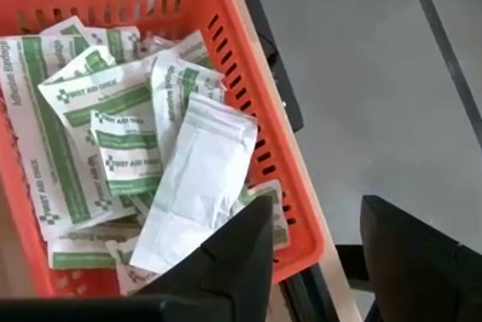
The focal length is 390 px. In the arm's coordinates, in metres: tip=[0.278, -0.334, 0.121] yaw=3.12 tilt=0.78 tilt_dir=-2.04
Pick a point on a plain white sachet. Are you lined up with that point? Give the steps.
Plain white sachet: at (207, 167)
Spot straight below the gripper: (242, 232)
Offset right in the picture ≈ -0.020 m
Offset up in the picture ≈ 0.026 m
Picture right, in the arm's axes = (cos(yaw), sin(yaw)) = (cos(3.12), sin(3.12)) = (-1.000, 0.022)
Picture up, in the arm's axes = (-sin(yaw), cos(yaw)) = (-0.022, -1.000)
Move = offset right × picture right + offset up × picture up = -0.020 × (-1.000, 0.022) + 0.026 × (-0.022, -1.000) = (0.019, -0.026) m
Target = tip + move = (0.278, -0.334) + (0.019, -0.026) = (0.297, -0.360) m
Distance to move = √(0.019² + (-0.026)²) = 0.032 m
Lined up (within 0.02 m)? 0.032 ≥ 0.02, so no
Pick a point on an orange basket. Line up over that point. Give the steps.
Orange basket: at (176, 3)
Spot straight below the gripper: (242, 232)
Offset right in the picture ≈ -0.037 m
Offset up in the picture ≈ 0.115 m
Picture right, in the arm's axes = (cos(yaw), sin(yaw)) = (cos(3.12), sin(3.12)) = (-1.000, 0.022)
Picture up, in the arm's axes = (-sin(yaw), cos(yaw)) = (-0.022, -1.000)
Move = offset right × picture right + offset up × picture up = -0.037 × (-1.000, 0.022) + 0.115 × (-0.022, -1.000) = (0.034, -0.116) m
Target = tip + move = (0.278, -0.334) + (0.034, -0.116) = (0.312, -0.450) m
Distance to move = √(0.034² + (-0.116)²) = 0.121 m
Lined up to begin with (within 0.02 m)? 0.121 ≥ 0.02, so no
